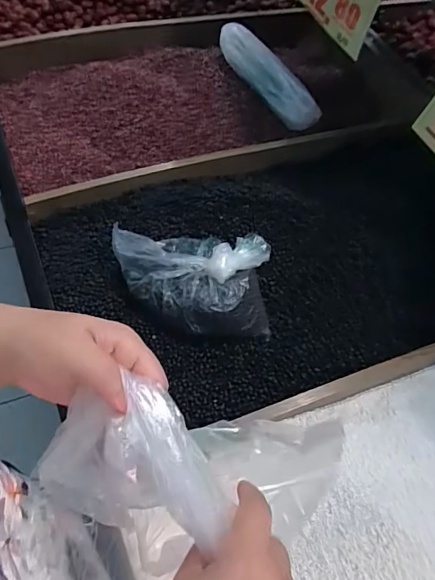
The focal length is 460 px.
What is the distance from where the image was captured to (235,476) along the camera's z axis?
0.329 m

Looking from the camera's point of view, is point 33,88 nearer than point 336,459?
No

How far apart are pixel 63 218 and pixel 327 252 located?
1.349ft

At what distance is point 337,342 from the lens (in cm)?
64.8

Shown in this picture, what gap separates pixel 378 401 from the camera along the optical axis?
0.614 m

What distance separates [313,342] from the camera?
2.126ft

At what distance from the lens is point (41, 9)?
99.0 centimetres

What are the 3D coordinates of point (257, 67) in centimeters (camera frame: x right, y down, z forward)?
(7.5, -42.6, 90.3)

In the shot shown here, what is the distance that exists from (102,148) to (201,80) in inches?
10.57

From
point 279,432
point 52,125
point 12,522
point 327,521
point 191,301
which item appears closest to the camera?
point 12,522

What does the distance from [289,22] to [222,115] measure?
1.328ft

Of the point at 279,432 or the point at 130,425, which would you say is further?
the point at 279,432

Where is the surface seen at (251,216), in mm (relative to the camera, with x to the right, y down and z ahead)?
(52, -114, 729)

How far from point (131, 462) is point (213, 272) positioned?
36.5cm

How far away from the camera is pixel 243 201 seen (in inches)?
28.98

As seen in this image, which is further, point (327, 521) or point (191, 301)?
point (191, 301)

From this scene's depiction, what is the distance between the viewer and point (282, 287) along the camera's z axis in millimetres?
689

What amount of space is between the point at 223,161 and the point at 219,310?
0.314m

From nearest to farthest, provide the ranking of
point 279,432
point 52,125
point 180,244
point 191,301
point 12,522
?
point 12,522
point 279,432
point 191,301
point 180,244
point 52,125

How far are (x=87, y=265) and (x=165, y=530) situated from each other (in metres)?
0.423

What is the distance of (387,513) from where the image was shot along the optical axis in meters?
0.476

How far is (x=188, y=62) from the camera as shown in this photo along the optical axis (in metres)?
0.967

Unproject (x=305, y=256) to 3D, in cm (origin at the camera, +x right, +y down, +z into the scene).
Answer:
(13.1, -4.9, 70.8)
